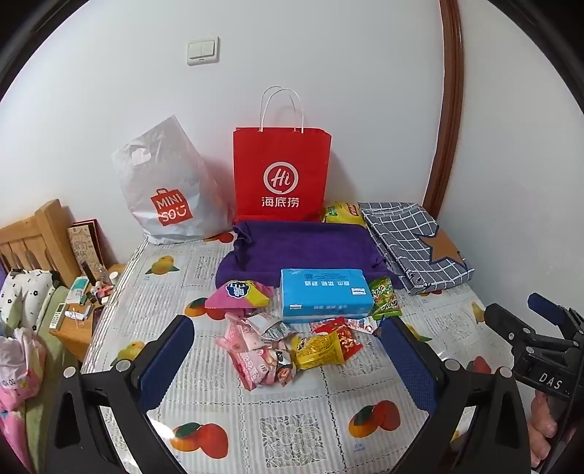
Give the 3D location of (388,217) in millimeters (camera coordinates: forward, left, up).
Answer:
(635, -307, 112)

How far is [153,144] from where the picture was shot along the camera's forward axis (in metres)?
0.351

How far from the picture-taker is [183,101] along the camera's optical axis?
1.524ft

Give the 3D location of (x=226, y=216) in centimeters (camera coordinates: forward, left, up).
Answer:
(58.5, 16.7, 10.1)

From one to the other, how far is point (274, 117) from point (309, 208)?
0.278 meters

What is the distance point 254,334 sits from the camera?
32.6cm

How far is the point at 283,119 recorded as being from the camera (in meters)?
0.544

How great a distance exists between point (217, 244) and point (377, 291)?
1.291ft

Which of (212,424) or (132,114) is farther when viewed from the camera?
(132,114)

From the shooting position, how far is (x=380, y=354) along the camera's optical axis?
1.072ft

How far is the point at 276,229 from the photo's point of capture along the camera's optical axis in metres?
0.590

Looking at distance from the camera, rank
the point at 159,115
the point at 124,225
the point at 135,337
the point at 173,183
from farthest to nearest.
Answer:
the point at 124,225, the point at 159,115, the point at 173,183, the point at 135,337

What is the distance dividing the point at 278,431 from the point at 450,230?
0.808 metres

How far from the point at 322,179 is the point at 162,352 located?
20.82 inches

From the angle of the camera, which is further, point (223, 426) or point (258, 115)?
point (258, 115)

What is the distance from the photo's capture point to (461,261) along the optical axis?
19.24 inches

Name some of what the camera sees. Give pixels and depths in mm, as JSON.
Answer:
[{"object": "counter", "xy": [292, 430], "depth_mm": 229}, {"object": "blue box", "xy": [325, 294], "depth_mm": 361}]

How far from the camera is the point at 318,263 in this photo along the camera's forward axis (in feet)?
1.674
